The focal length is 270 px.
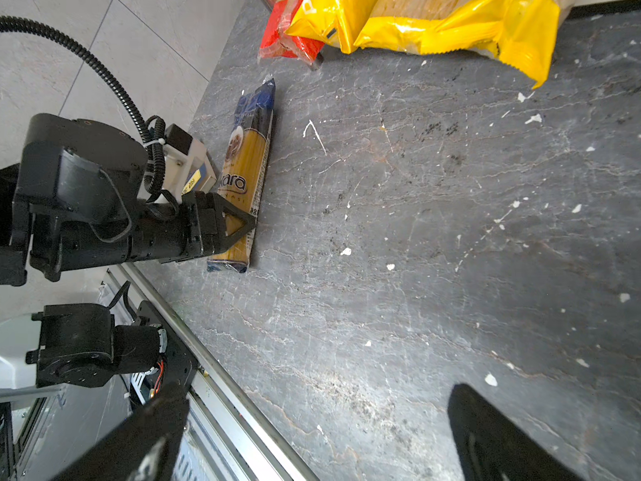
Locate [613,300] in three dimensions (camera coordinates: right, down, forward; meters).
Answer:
(0.193, 0.037, 0.178)

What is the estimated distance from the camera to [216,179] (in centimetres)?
47.1

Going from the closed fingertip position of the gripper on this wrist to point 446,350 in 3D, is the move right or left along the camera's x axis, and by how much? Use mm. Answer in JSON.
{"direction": "right", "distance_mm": 105}

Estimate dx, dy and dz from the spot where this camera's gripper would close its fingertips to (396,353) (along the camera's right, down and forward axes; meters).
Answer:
(0.069, 0.044, 0.147)

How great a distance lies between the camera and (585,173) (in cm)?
20.2

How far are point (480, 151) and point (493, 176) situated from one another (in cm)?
2.6

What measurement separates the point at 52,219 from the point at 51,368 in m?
0.195

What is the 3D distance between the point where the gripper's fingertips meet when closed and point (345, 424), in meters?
0.191

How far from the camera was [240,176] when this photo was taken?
0.370 meters

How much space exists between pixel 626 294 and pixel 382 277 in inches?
6.46

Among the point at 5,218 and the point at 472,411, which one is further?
the point at 5,218

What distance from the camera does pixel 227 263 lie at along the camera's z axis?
1.172ft

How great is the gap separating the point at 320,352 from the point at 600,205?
0.255m

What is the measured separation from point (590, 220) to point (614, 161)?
0.144 ft

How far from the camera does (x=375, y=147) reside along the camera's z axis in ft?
1.011

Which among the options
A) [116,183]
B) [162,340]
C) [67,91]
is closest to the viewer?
[116,183]

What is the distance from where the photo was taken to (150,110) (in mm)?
598

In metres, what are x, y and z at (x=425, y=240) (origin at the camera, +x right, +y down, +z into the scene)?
(0.098, 0.000, 0.252)

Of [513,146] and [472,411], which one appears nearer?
[472,411]

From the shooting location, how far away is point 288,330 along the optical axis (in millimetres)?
308

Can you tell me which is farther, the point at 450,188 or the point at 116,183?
the point at 450,188

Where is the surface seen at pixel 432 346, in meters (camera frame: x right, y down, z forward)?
(0.094, 0.084, 0.227)

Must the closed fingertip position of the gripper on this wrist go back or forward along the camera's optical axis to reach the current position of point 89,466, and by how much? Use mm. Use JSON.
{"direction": "back", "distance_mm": 36}

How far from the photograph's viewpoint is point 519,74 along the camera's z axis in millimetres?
245

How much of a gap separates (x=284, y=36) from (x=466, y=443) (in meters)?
0.345

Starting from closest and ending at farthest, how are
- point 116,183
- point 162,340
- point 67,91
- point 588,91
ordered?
point 116,183
point 588,91
point 162,340
point 67,91

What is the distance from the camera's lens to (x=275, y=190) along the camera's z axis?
1.250 feet
